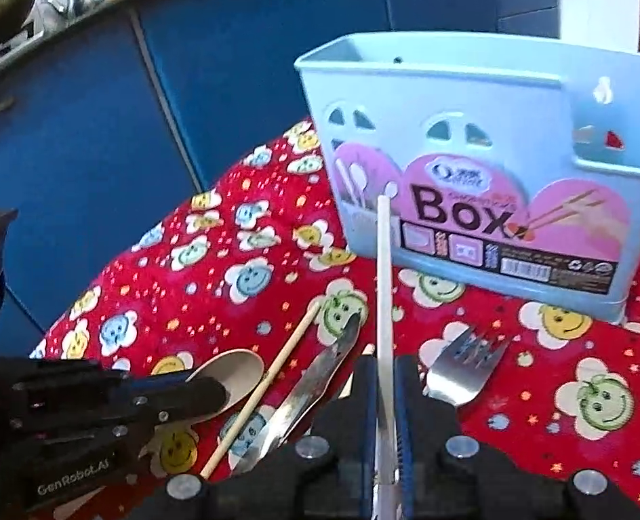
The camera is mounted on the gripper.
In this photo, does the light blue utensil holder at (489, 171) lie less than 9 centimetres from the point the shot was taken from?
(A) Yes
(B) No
B
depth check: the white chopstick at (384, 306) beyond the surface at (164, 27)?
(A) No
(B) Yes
A
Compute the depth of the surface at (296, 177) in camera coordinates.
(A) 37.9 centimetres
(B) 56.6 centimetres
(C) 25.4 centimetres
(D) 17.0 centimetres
A
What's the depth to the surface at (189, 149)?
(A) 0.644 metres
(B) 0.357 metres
A
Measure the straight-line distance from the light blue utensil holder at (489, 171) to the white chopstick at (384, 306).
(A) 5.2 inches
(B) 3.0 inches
B
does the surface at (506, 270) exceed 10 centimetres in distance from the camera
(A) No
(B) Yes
B
